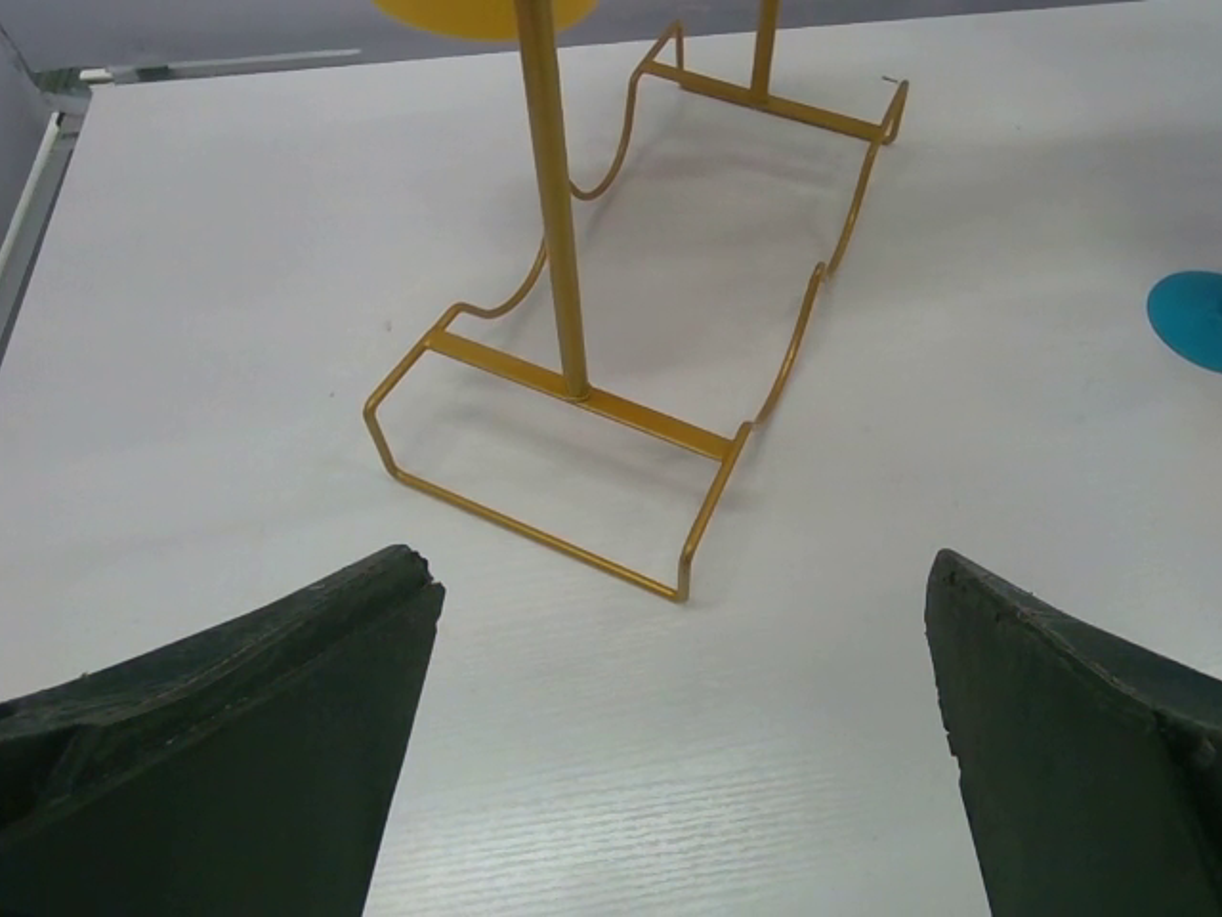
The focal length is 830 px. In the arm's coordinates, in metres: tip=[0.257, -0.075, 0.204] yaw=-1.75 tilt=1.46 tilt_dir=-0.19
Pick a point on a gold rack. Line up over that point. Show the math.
Gold rack: pixel (564, 383)
Where the gripper would land: (683, 795)
Offset right in the image ≈ -0.053 m
Offset up in the image ≈ 0.155 m
Image right, in the arm's axes = (cos(yaw), sin(yaw)) = (cos(-1.75), sin(-1.75)) = (-0.178, -0.984)
Image up, in the arm's axes = (-sin(yaw), cos(yaw)) = (0.984, -0.178)
Move = offset right × image right + offset up × image up = -0.053 × (-0.178, -0.984) + 0.155 × (0.984, -0.178) = (0.162, 0.025) m
Goal = tip + move = (0.257, -0.075) + (0.162, 0.025) = (0.419, -0.050) m
Length of the move = √(0.162² + 0.025²) = 0.164 m
Lined up before moving (within 0.02 m)? 0.164 ≥ 0.02, so no
